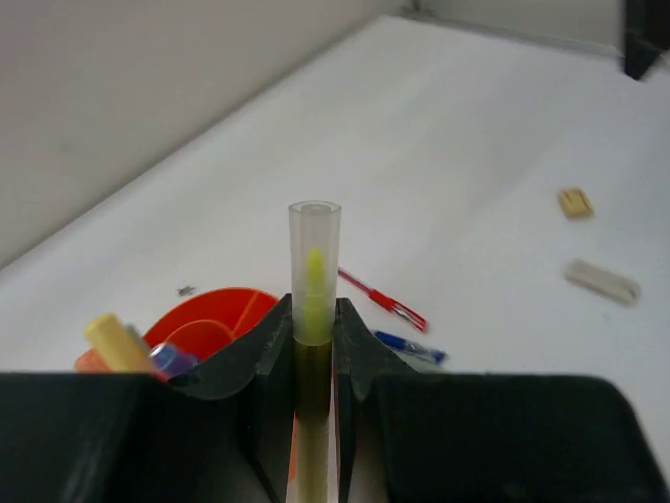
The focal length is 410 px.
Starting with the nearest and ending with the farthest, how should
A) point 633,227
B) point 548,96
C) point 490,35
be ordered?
point 633,227, point 548,96, point 490,35

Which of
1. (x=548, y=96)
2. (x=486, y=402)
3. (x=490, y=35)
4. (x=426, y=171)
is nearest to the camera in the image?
(x=486, y=402)

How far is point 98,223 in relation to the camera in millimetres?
578

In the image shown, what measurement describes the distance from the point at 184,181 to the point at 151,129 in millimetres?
97

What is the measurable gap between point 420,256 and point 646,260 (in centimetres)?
20.4

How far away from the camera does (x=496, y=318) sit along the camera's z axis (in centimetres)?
36.8

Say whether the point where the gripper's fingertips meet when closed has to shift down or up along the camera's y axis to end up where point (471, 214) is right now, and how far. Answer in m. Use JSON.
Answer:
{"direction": "up", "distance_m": 0.064}

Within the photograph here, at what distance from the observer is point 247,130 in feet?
2.11

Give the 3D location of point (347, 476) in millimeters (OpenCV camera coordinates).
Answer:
(3, 37, 70)

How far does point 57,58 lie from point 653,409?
0.69 meters

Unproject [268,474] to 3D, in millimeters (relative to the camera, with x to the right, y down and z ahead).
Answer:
(-12, 43, 80)

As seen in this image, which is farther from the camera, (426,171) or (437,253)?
(426,171)

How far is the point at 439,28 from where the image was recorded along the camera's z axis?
71.6cm

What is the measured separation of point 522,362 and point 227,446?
34.0 cm

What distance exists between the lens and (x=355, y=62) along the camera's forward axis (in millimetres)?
706

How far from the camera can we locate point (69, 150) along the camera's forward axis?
54.6cm

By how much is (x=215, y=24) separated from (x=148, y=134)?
0.19 meters

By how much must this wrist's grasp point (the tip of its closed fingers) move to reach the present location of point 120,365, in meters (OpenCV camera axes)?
(-0.135, 0.055, 0.123)

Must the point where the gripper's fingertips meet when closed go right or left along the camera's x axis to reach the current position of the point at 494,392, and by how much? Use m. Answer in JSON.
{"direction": "right", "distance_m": 0.019}

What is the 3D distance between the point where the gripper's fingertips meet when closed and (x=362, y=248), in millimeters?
305

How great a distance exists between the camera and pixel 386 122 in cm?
58.1

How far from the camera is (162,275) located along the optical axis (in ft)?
1.61

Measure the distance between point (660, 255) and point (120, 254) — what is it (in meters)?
0.60

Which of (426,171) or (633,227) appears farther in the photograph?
(426,171)

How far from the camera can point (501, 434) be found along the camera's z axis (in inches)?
1.21

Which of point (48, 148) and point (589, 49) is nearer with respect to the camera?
point (48, 148)

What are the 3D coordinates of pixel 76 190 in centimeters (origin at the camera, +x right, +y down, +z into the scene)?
(-36.1, -9.6, 57.7)
